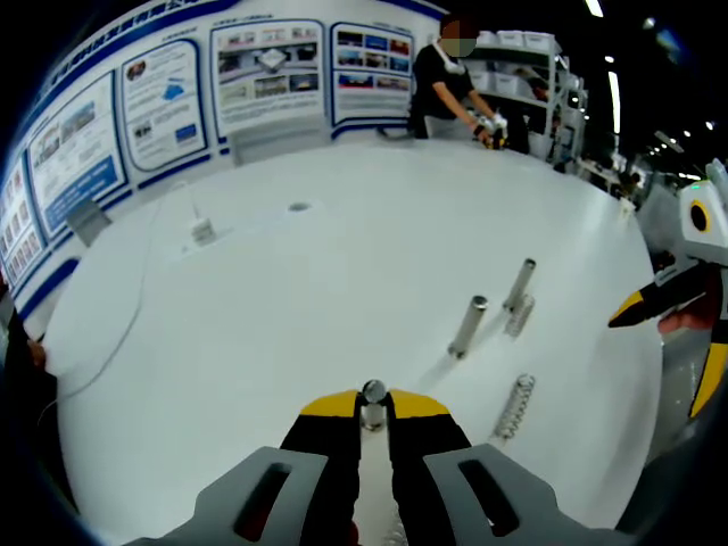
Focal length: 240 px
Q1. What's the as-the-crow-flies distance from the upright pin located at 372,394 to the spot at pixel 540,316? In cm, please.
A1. Estimated: 20.1 cm.

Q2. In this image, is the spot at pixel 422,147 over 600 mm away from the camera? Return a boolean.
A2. true

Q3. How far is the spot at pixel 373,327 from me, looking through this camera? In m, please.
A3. The depth is 0.200 m.

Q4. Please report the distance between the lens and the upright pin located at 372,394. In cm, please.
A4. That's 10.1 cm.

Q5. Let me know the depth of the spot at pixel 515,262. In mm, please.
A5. It's roughly 271 mm from the lens.

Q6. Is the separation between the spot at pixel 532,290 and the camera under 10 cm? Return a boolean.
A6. false

